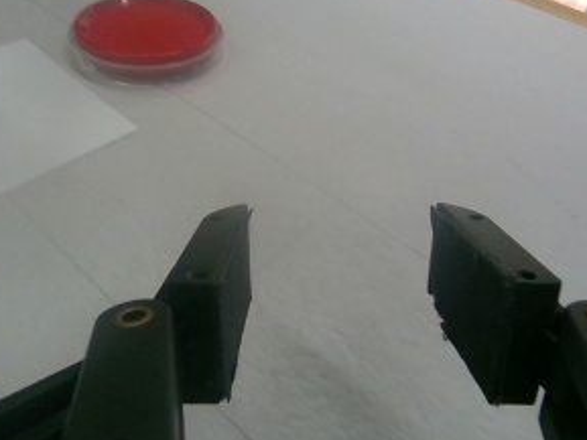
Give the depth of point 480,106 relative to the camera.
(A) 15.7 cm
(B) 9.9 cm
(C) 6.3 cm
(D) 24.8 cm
(D)
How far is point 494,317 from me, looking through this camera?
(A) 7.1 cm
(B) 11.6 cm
(A)
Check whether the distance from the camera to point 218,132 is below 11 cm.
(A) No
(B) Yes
(A)
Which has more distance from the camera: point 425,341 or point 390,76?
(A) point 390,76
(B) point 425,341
(A)
